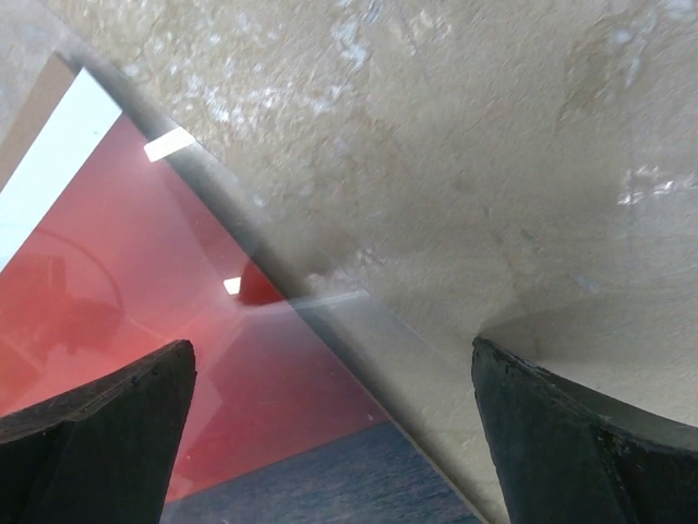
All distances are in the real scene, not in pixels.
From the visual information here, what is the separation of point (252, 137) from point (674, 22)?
0.106 metres

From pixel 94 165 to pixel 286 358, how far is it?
0.314ft

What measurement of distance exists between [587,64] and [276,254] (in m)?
0.101

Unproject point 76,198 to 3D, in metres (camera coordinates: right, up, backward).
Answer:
(-0.099, 0.023, -0.169)

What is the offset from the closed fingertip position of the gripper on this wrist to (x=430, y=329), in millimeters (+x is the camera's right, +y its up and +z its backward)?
(32, 7, -6)

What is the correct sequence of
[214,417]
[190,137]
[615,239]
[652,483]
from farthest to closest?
[214,417]
[190,137]
[615,239]
[652,483]

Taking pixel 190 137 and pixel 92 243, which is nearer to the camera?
pixel 190 137

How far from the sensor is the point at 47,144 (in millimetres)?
161

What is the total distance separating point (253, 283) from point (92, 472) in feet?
0.289

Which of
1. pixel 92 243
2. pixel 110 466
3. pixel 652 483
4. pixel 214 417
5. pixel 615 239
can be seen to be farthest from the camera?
pixel 214 417

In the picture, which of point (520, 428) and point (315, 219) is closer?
point (520, 428)

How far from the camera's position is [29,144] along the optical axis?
16.3cm

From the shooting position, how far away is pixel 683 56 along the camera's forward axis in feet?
0.342

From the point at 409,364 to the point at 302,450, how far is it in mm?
69

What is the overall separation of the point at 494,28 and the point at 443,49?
0.012 meters

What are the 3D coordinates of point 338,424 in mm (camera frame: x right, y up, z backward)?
(-4, -63, -184)

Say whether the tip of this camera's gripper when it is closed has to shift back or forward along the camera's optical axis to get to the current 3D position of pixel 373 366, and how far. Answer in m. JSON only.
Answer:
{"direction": "forward", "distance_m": 0.019}

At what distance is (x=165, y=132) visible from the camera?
5.79 inches

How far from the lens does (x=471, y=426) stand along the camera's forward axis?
167 millimetres

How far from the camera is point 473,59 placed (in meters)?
0.115

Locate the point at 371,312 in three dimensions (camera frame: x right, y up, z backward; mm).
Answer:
(7, -17, -157)

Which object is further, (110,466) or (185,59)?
(185,59)

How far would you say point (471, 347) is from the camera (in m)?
0.153

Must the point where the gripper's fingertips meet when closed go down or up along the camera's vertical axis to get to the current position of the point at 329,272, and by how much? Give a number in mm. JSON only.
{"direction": "up", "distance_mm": 25}

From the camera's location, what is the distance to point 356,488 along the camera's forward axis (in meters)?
0.198

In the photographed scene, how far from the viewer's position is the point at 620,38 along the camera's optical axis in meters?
0.106

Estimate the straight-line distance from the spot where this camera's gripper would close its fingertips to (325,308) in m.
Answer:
0.019
